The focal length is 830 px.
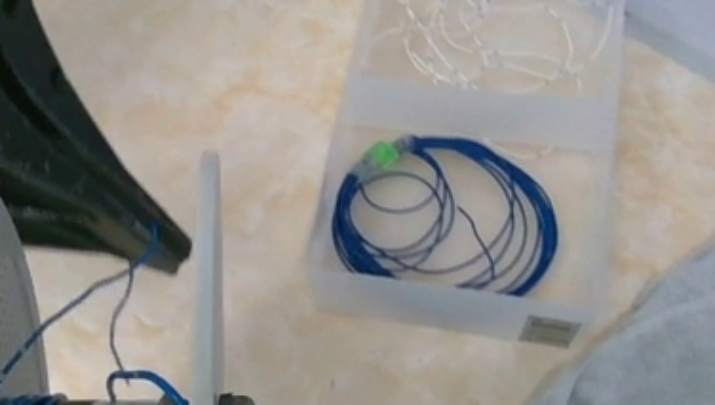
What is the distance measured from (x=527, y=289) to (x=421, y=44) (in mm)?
209

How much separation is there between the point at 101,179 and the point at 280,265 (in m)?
0.291

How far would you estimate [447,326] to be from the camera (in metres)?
0.523

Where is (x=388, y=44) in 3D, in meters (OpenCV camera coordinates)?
(0.020, -0.115, 0.635)

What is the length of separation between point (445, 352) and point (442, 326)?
0.055 ft

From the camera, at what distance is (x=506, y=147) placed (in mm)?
592

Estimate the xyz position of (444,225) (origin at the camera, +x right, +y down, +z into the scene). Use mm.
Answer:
(55, 16, 562)

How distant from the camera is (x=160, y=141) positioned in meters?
0.613

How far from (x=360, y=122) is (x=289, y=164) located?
0.189ft

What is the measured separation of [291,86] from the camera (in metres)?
0.635

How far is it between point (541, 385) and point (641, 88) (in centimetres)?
23.6

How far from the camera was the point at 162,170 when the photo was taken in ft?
1.968

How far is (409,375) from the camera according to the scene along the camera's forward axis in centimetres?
51.5

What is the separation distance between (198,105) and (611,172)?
0.297 metres

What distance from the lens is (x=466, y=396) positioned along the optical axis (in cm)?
50.7

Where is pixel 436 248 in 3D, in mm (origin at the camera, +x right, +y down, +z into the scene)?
(50, 31, 553)

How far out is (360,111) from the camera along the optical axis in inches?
23.25

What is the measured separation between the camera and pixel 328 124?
2.020ft
